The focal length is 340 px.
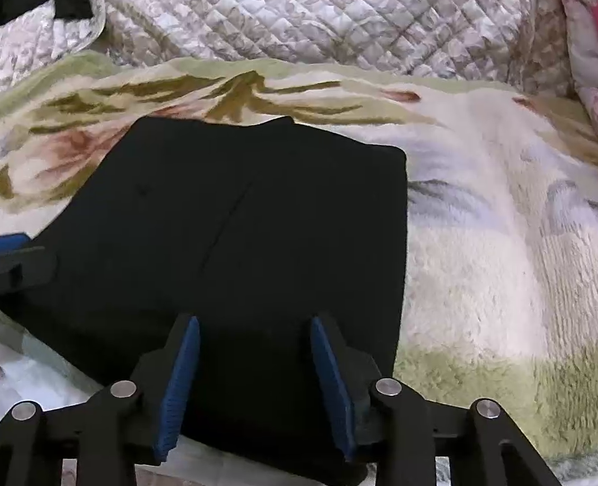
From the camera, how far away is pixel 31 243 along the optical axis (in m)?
0.155

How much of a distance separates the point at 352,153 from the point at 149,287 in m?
0.140

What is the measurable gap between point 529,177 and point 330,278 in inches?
7.71

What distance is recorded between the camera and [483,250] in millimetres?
173

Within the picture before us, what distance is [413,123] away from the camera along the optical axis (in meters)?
0.289

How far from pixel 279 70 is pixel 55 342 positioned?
0.435 meters

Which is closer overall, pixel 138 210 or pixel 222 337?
pixel 222 337

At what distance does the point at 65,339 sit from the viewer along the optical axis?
0.124 metres

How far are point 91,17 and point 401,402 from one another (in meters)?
0.777

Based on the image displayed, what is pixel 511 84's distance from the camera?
0.427 m

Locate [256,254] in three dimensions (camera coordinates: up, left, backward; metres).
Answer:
(-0.005, 0.018, -0.147)

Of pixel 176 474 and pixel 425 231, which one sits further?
pixel 425 231

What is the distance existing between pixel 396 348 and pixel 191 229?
10.5 cm

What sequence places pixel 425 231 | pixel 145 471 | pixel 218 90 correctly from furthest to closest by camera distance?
pixel 218 90 → pixel 425 231 → pixel 145 471

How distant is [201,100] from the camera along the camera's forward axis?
0.371m

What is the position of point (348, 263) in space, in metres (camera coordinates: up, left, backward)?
(-0.009, -0.021, -0.146)

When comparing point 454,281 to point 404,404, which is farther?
point 454,281

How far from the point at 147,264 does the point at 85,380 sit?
0.067 metres

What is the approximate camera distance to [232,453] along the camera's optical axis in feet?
0.370

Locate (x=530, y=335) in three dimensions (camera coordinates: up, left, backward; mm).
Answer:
(-45, -117, -138)

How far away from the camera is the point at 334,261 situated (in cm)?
14.6

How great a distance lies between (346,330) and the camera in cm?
12.4

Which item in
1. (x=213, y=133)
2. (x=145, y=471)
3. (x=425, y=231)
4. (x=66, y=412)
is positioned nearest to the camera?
(x=66, y=412)
